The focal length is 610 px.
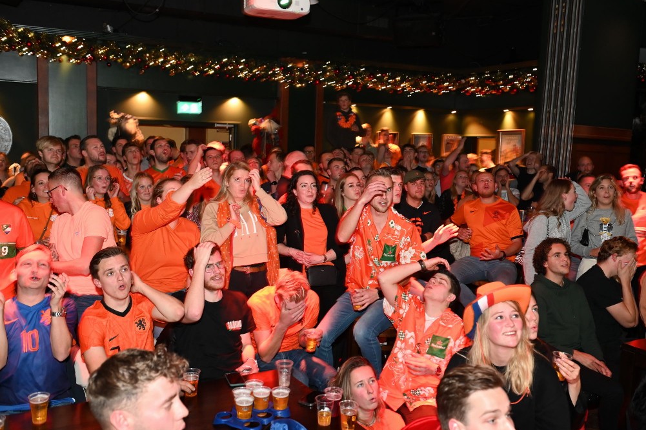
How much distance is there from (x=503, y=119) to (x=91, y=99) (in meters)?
8.33

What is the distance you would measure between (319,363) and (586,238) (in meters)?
3.27

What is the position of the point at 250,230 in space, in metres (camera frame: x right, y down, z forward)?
(-0.54, 0.11, 4.54)

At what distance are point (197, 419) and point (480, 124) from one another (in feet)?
39.8

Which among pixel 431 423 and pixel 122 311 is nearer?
pixel 431 423

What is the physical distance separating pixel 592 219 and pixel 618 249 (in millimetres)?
1348

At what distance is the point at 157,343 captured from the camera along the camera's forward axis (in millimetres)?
3645

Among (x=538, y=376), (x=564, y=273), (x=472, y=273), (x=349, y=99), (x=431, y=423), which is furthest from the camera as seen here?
(x=349, y=99)

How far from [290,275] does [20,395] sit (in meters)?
1.68

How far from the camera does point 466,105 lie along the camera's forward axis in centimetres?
1377

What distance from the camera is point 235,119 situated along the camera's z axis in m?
11.9

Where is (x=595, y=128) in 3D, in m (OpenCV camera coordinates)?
(4.15, -1.31, 9.25)

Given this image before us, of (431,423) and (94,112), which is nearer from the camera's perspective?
(431,423)

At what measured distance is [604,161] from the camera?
370 inches

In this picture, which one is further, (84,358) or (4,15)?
(4,15)

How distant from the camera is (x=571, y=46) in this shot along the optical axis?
888 centimetres

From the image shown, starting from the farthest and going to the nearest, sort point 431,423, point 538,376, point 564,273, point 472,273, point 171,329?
point 472,273 > point 564,273 > point 171,329 > point 538,376 > point 431,423

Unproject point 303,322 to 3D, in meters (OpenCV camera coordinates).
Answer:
(-0.13, 0.74, 4.19)

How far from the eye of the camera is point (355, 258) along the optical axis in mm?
4666

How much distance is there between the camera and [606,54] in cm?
918

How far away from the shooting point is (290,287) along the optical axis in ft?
12.5

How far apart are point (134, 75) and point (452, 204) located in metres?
6.32

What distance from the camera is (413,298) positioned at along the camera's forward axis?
3.97m
